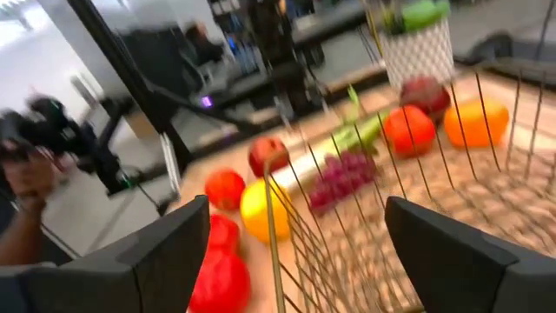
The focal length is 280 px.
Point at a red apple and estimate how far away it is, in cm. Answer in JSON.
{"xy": [267, 147], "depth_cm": 50.7}
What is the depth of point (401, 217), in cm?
9.6
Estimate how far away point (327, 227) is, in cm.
37.9
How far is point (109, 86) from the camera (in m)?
4.528
